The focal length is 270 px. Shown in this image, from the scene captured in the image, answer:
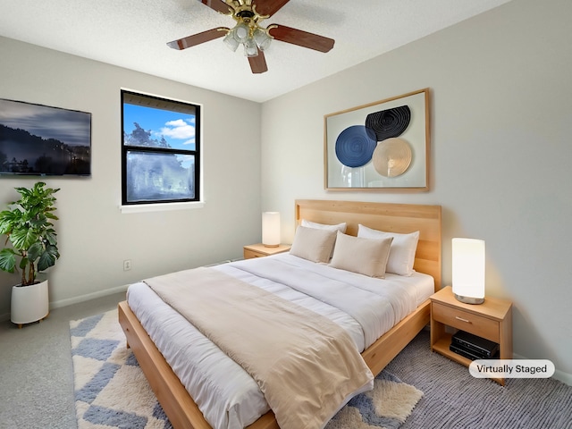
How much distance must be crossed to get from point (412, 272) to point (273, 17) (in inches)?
96.5

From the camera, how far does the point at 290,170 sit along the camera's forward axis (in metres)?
3.89

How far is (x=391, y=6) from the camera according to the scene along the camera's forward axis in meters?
2.05

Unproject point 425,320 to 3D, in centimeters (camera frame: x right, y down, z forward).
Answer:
(114, 86, 222)

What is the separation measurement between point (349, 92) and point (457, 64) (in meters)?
1.07

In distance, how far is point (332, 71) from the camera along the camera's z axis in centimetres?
315

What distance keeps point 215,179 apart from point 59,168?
174 centimetres

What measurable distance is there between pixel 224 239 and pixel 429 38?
11.0 ft

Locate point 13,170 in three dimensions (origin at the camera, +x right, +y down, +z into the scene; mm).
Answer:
(-2503, -407, 2508)

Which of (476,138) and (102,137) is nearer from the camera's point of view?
(476,138)

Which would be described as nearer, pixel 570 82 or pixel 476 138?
pixel 570 82

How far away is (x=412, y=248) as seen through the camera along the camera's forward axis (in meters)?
2.41

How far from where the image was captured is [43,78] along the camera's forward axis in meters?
2.63

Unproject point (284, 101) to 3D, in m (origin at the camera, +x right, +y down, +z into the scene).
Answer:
(-0.02, -1.63, 3.92)

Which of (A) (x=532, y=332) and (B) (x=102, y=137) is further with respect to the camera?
(B) (x=102, y=137)

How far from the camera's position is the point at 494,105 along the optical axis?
2.08 m

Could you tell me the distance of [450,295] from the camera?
214cm

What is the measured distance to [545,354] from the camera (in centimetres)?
191

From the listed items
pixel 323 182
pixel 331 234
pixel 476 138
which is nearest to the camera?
pixel 476 138

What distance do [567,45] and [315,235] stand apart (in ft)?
7.60

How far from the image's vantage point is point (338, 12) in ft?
6.96

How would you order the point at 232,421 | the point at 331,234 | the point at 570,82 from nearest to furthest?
the point at 232,421 < the point at 570,82 < the point at 331,234

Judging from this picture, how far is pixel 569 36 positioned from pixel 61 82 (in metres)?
4.20
